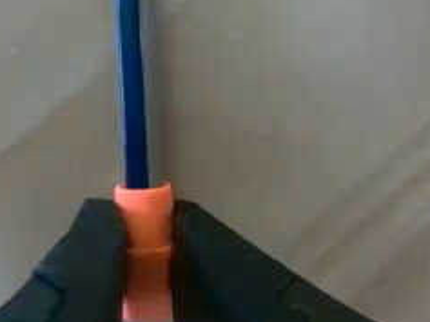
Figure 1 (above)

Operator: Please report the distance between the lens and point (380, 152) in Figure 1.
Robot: 11.1 cm.
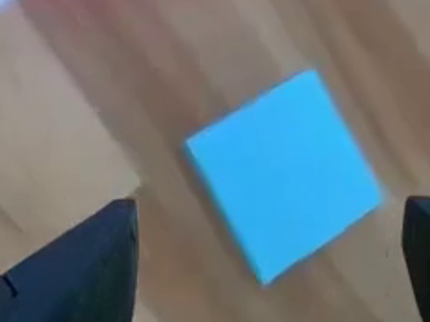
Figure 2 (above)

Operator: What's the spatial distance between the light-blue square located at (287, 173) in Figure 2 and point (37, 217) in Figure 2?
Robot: 11.9 cm.
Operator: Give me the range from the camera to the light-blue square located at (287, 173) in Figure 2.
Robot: 29.1 cm.
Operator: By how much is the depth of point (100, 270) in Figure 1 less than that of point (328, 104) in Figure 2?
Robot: 22.5 cm.
